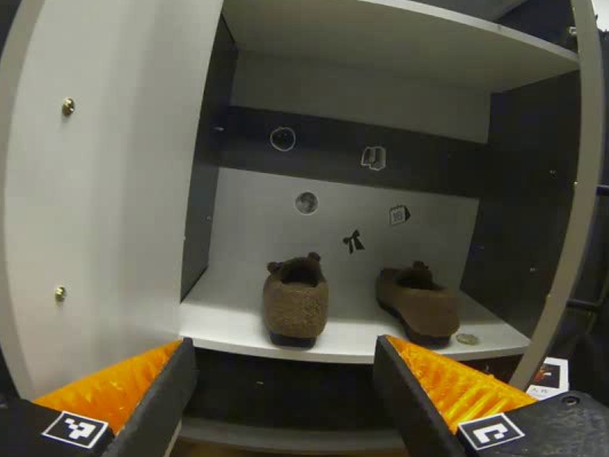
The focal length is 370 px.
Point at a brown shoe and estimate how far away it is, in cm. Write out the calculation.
Position in the image: (298, 291)
Endpoints: (263, 299), (327, 299)
Span in the image = 327 - 263 = 64 px
Actual span ≈ 7.4 cm
Depth = focal length × actual span / span in the image = 370 × 7.4 / 64 = 42.8 cm
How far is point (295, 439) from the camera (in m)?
0.369
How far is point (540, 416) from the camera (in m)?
0.064
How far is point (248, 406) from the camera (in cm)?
43.3
